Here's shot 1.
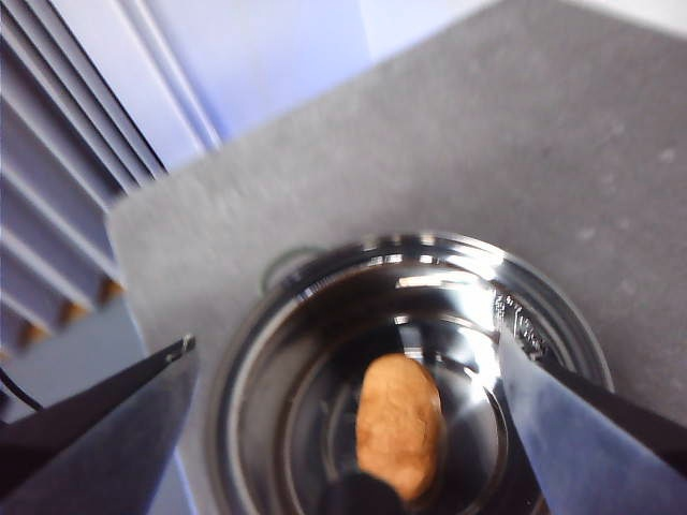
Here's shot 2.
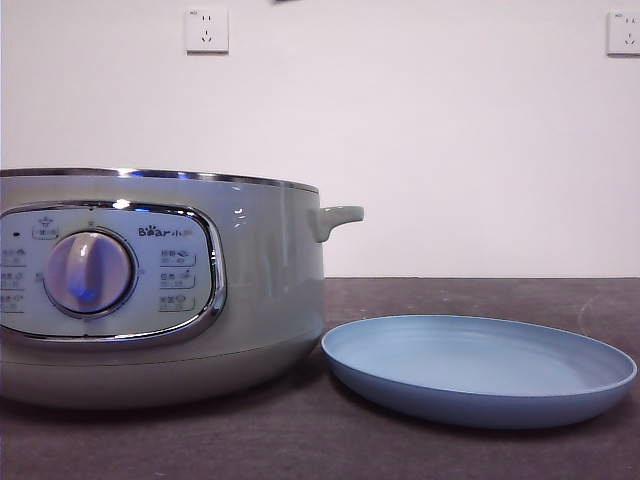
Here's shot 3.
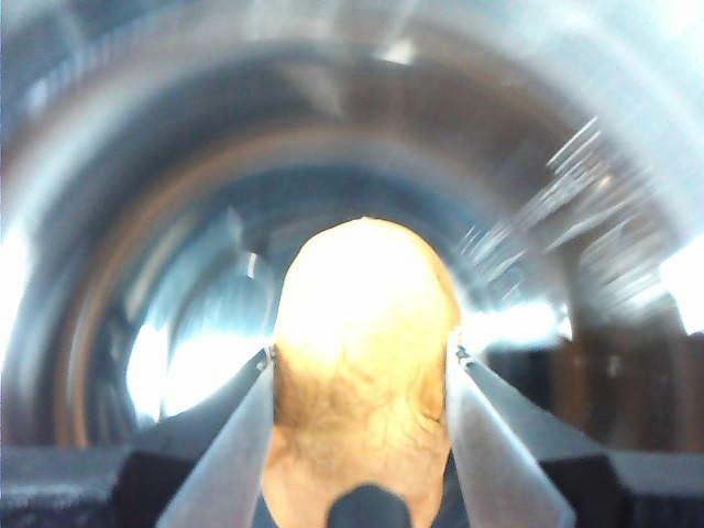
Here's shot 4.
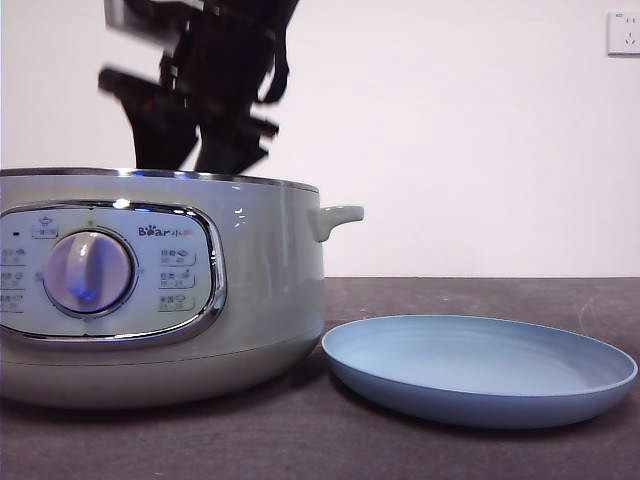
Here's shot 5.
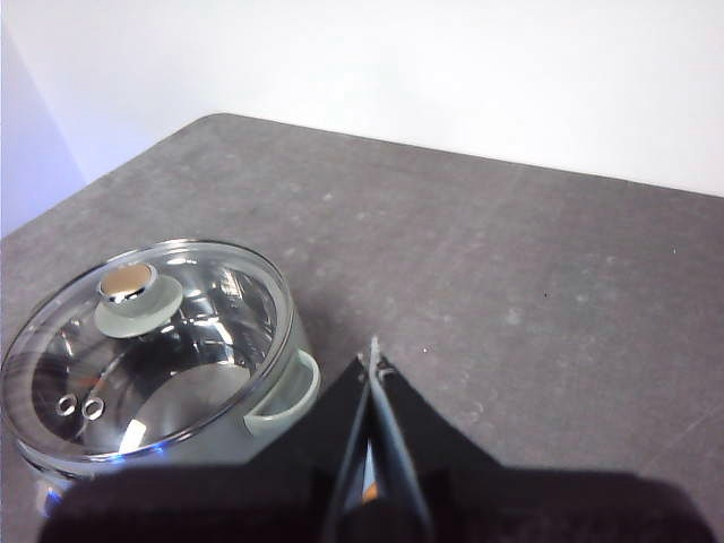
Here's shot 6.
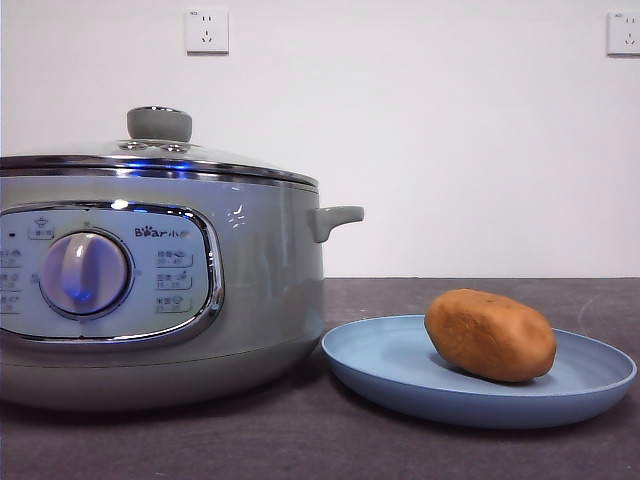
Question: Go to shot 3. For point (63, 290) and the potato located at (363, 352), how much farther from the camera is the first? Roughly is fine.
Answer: 4 centimetres

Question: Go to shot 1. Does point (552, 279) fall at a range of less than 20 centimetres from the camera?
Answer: No

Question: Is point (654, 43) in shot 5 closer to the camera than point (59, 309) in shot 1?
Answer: Yes

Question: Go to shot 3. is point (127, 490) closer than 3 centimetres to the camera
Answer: No

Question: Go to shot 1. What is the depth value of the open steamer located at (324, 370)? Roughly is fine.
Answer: 39 centimetres

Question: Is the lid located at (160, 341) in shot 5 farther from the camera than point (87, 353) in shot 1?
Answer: No

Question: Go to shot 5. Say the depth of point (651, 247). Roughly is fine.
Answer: 65 centimetres

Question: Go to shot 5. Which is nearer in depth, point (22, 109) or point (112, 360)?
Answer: Point (112, 360)

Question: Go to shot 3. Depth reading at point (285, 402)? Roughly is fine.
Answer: 12 centimetres

